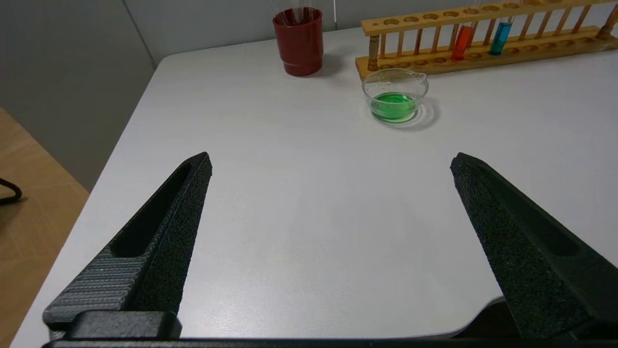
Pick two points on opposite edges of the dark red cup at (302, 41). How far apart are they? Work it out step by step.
Actual span ~ 7.4 cm
Edge pixels: (277, 44), (322, 39)
Span in the image = sqrt((322 - 277)**2 + (44 - 39)**2) = 45 px
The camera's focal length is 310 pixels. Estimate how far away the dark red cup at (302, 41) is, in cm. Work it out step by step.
Distance from the camera = focal length * actual span / span in the image = 310 * 7.4 / 45 = 51.0 cm
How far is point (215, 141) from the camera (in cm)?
44.7
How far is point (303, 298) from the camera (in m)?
0.276
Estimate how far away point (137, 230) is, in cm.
8.4
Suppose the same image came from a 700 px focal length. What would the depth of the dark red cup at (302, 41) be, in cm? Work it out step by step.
Distance from the camera = focal length * actual span / span in the image = 700 * 7.4 / 45 = 115.1 cm
